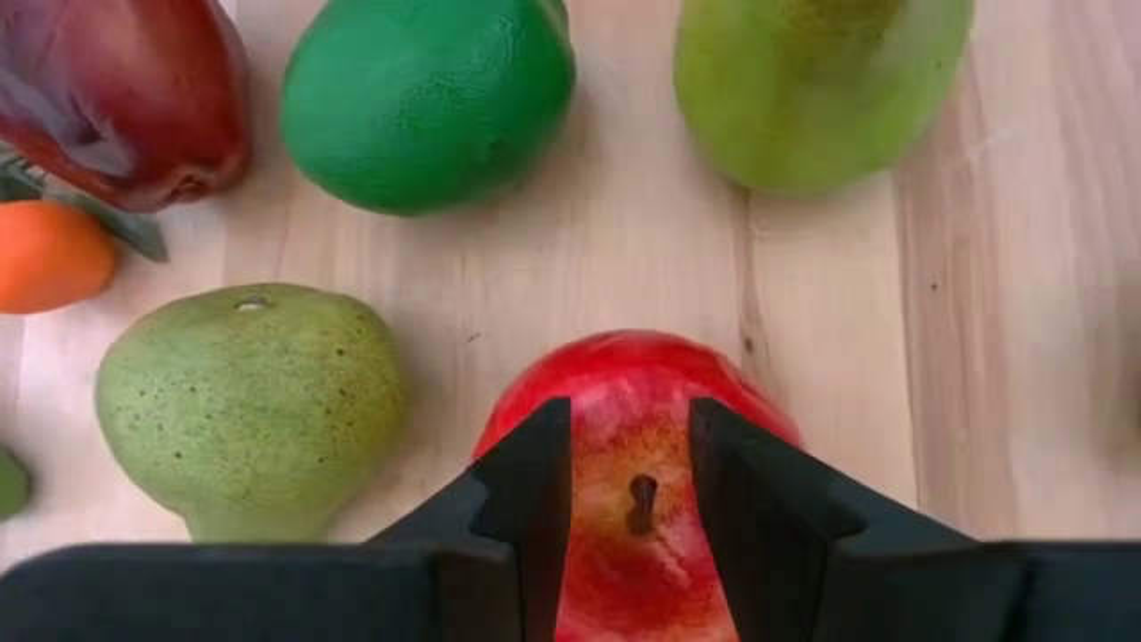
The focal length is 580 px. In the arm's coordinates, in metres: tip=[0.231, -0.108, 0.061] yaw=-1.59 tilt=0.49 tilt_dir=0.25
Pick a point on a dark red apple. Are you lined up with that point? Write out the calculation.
Dark red apple: at (125, 100)
Going straight down, the gripper lands at: (629, 426)
Gap right in the picture ~ -0.146 m
Gap up in the picture ~ 0.091 m
Picture right, in the arm's axes = (cos(yaw), sin(yaw)) = (cos(-1.59), sin(-1.59)) = (-0.019, -1.000)
Picture up, in the arm's axes = (-sin(yaw), cos(yaw)) = (1.000, -0.019)
Move = gap right * picture right + gap up * picture up = -0.146 * (-0.019, -1.000) + 0.091 * (1.000, -0.019) = (0.094, 0.144) m
Goal = tip + move = (0.231, -0.108) + (0.094, 0.144) = (0.325, 0.036) m
Length of the move = sqrt(0.094**2 + 0.144**2) = 0.172 m
Lined up (within 0.02 m)? 0.172 >= 0.02, so no
